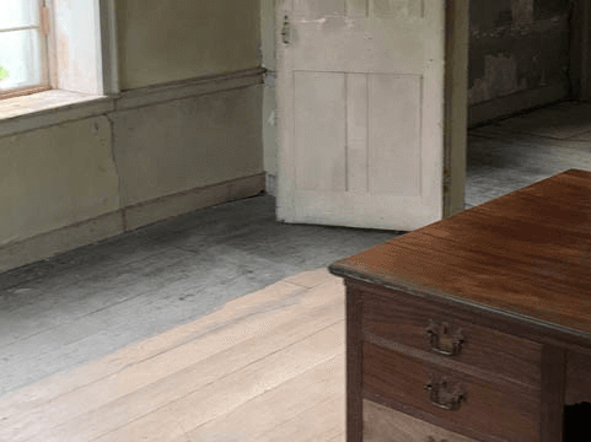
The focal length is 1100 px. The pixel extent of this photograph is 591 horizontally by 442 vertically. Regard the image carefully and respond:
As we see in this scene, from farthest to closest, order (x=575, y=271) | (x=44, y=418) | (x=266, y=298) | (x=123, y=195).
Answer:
(x=123, y=195), (x=266, y=298), (x=44, y=418), (x=575, y=271)

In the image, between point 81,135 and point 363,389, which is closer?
point 363,389

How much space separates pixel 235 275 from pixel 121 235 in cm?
84

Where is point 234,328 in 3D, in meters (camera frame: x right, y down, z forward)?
(-0.23, 0.41, 4.29)

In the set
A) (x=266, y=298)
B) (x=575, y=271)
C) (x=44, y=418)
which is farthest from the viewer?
(x=266, y=298)

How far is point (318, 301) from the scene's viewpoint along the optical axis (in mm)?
4544

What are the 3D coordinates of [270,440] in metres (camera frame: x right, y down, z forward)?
(-0.07, 0.68, 3.48)

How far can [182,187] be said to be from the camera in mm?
5698

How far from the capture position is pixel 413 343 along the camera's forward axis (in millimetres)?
2543

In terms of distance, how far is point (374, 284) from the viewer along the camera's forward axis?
255 cm

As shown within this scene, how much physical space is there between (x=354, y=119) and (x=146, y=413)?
212 cm

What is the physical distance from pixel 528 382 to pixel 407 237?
0.57 metres

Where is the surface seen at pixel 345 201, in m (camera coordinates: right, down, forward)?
(0.25, -0.10, 5.42)

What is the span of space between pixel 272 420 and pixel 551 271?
1391 millimetres

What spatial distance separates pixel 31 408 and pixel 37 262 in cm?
147

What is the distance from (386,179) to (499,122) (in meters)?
2.95

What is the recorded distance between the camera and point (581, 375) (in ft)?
7.30

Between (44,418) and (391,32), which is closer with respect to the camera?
(44,418)

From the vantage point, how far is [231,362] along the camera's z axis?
4.01 m

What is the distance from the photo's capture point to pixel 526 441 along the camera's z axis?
2.38 m

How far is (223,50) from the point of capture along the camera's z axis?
574cm

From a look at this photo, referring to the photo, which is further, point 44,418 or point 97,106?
point 97,106

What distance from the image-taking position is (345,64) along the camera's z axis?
5246 millimetres
